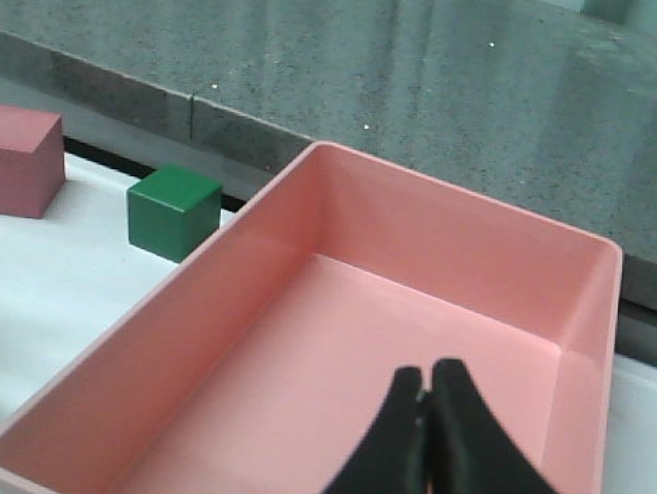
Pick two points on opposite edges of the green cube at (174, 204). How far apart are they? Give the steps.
Actual size ≈ 6.7 cm
Edges: (155, 254), (187, 171)
Size in pixels = √((187 − 155)² + (254 − 171)²) = 89 px
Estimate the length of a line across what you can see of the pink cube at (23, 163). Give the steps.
Actual size ≈ 8.2 cm
Edges: (23, 109), (23, 216)
Size in pixels = 216 − 109 = 107 px
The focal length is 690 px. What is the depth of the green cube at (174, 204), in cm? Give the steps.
Depth = focal length × actual size / size in pixels = 690 × 6.7 / 89 = 51.9 cm
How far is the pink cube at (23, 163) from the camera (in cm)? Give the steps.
Depth = focal length × actual size / size in pixels = 690 × 8.2 / 107 = 52.9 cm
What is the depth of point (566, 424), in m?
0.42
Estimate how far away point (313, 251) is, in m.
0.56
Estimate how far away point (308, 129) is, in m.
0.54
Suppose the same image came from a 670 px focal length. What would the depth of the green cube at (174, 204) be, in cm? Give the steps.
Depth = focal length × actual size / size in pixels = 670 × 6.7 / 89 = 50.4 cm
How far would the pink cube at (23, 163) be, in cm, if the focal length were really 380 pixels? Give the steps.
Depth = focal length × actual size / size in pixels = 380 × 8.2 / 107 = 29.1 cm
